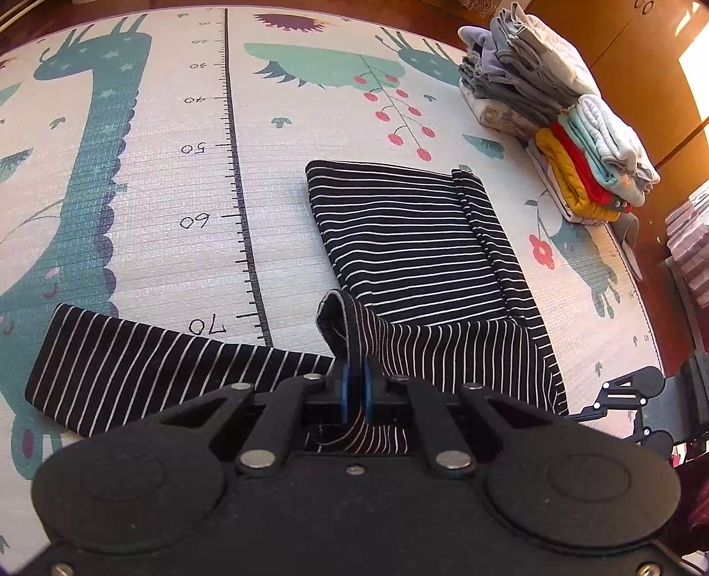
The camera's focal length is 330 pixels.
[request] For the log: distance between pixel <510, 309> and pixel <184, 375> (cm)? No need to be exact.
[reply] 33 cm
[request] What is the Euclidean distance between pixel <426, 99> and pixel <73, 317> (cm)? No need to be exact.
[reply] 62 cm
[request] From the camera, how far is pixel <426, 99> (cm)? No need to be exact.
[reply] 53 cm
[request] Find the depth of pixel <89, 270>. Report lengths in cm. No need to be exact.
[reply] 22 cm
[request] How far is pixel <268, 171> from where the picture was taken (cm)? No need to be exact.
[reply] 33 cm
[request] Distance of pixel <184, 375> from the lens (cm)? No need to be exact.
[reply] 22 cm
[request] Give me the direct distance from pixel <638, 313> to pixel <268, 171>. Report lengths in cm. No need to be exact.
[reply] 75 cm
